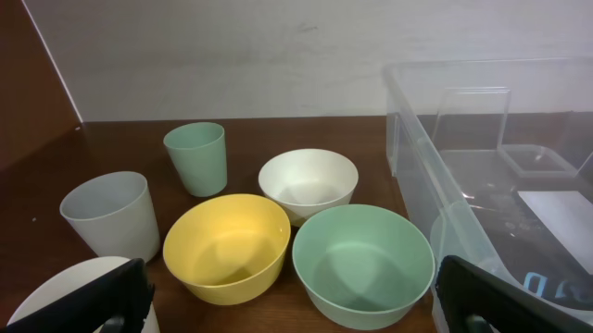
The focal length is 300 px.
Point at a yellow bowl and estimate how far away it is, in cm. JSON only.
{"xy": [227, 237], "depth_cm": 31.4}
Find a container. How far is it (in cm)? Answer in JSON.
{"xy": [363, 259], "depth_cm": 30.6}
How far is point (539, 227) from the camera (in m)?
0.329
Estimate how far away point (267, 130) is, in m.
0.584
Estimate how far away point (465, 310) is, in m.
0.082
